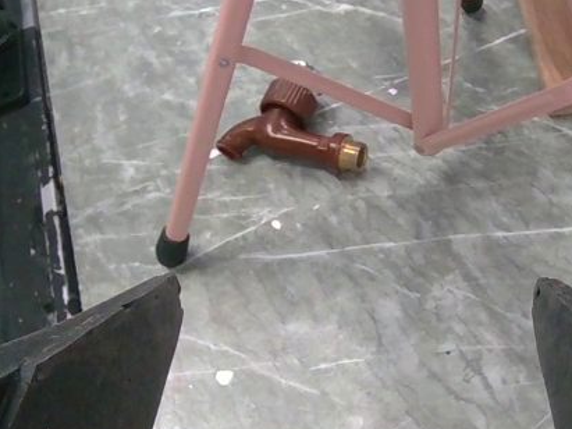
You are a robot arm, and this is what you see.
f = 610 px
How far into the scene is pixel [368, 216], counting from the camera? Roughly is fine.
Answer: 16 inches
How much extra distance from the camera does pixel [195, 99] have compared with pixel [323, 353]? Roughly is fine.
Answer: 6 inches
Find the depth of pixel [354, 325]. Roughly is fine.
Answer: 14 inches
In this image, is pixel [560, 36] over 20 inches away from the camera?
Answer: Nope
From the camera's point of view, how much farther is pixel [135, 103] than pixel [340, 382]? Roughly is fine.
Answer: 7 inches
